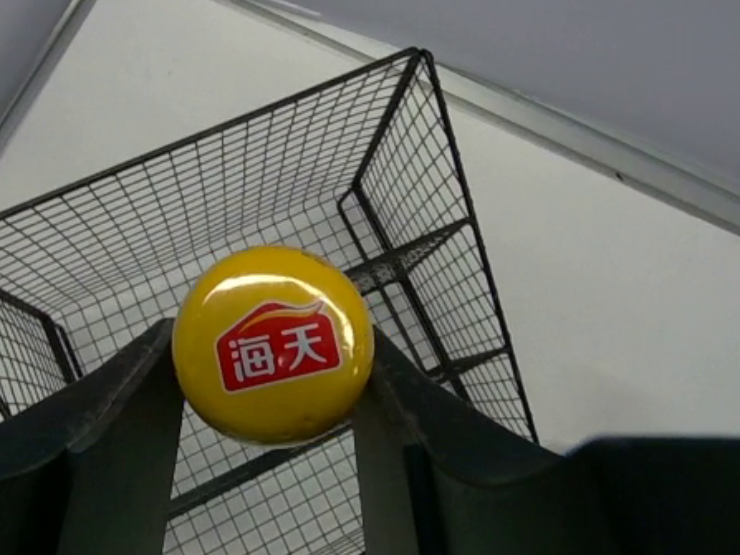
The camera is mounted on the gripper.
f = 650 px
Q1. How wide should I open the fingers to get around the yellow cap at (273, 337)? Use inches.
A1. 1.3 in

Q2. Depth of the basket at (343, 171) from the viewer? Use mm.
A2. 506 mm

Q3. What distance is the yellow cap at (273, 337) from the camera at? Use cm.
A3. 10.7 cm

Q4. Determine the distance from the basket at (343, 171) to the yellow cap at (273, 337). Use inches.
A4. 16.1 in

